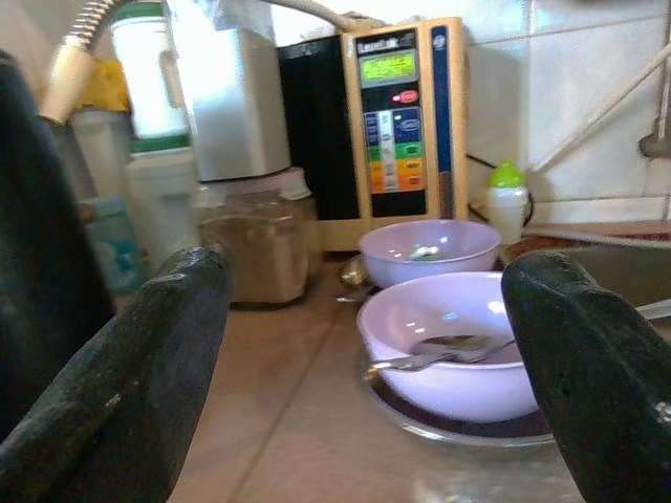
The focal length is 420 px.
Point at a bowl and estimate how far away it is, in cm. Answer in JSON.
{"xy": [467, 245], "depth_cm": 46.4}
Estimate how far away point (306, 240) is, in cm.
47.6
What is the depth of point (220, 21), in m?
0.41
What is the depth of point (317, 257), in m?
0.51
